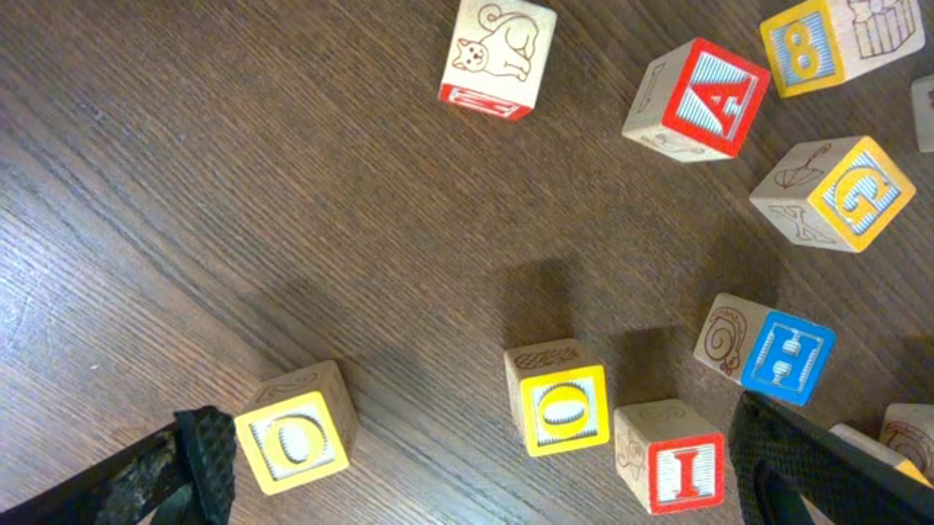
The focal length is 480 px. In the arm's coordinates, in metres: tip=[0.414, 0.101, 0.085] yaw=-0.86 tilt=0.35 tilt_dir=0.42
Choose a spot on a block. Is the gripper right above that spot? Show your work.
Block: pixel (701, 99)
Spot straight below the gripper: (439, 319)
Gap right in the image ≈ 0.086 m
Gap up in the image ≈ 0.082 m
Image right, in the arm's axes = (cos(yaw), sin(yaw)) = (cos(-0.86), sin(-0.86)) = (0.652, -0.758)
Image up, in the arm's axes = (-sin(yaw), cos(yaw)) = (0.758, 0.652)
Move = gap right × image right + gap up × image up = 0.086 × (0.652, -0.758) + 0.082 × (0.758, 0.652) = (0.118, -0.012) m
Target = tip + move = (0.414, 0.101) + (0.118, -0.012) = (0.532, 0.089) m
Length of the move = √(0.118² + (-0.012)²) = 0.119 m
Lined up (within 0.02 m)? 0.119 ≥ 0.02, so no
